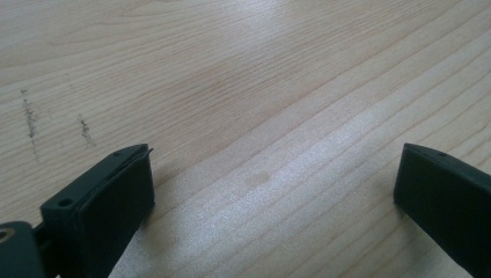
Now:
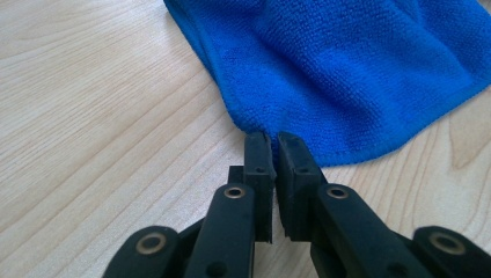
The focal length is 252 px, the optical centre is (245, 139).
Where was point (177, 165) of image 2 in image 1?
[370, 139]
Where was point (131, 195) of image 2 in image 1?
[322, 158]
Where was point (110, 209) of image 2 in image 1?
[301, 167]
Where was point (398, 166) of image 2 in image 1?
out of view
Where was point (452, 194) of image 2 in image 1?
out of view
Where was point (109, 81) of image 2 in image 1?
[291, 39]
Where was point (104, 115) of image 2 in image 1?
[289, 71]
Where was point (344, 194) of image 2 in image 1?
on the gripper
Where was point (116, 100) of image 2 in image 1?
[300, 59]
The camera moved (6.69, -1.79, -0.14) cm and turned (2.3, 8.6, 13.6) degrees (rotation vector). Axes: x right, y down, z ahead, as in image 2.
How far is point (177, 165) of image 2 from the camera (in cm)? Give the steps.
Same point in image 1: (370, 139)
Lens distortion: small
Corrected for the turn = (370, 139) rotated by (-2.3, -8.6, -13.6) degrees = (324, 125)
Parallax in x = 324 - 177 = 147 px
Pixels from centre = 324 - 245 = 79 px
Depth = (focal length * move right - pixels from centre * move ahead) / parallax = (252 * 6.69 - 79 * (-0.14)) / 147 = (1685.88 - (-11.06)) / 147 = 1696.94 / 147 = 11.5 cm
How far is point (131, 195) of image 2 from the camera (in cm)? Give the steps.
Same point in image 1: (322, 158)
Lens distortion: small
Corrected for the turn = (322, 158) rotated by (-2.3, -8.6, -13.6) degrees = (286, 154)
Parallax in x = 286 - 131 = 155 px
Pixels from centre = 286 - 245 = 41 px
Depth = (focal length * move right - pixels from centre * move ahead) / parallax = (252 * 6.69 - 41 * (-0.14)) / 155 = (1685.88 - (-5.74)) / 155 = 1691.62 / 155 = 10.9 cm
